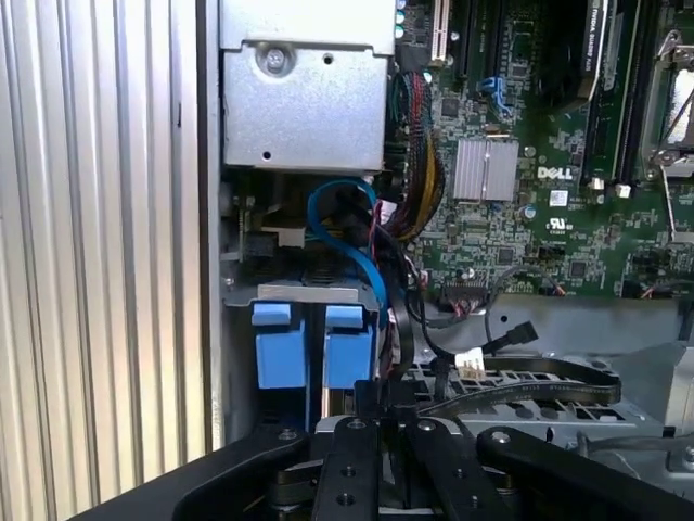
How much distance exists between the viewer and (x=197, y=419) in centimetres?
36.7

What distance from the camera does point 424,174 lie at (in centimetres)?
23.7

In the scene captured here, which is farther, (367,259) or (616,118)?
(616,118)

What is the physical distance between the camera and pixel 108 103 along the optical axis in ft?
1.05

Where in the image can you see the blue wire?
(357,256)

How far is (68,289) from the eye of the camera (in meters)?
0.34

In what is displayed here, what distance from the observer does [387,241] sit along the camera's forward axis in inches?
9.56

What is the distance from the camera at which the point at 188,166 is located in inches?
12.99

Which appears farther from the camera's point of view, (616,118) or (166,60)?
(166,60)

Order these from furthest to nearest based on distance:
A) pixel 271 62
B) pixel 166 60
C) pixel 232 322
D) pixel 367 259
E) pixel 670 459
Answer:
pixel 166 60, pixel 670 459, pixel 367 259, pixel 232 322, pixel 271 62

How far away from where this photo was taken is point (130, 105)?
0.32 meters

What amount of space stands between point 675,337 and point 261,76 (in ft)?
1.25

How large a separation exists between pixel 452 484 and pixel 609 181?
280 mm

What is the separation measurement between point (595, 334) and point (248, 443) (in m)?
0.34

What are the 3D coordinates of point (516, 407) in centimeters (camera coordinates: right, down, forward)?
(11.1, 9.3, 28.0)

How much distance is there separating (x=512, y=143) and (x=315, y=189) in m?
0.15

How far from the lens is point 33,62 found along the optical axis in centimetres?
31.3

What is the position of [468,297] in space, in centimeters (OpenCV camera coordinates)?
(9.2, 2.5, 32.5)
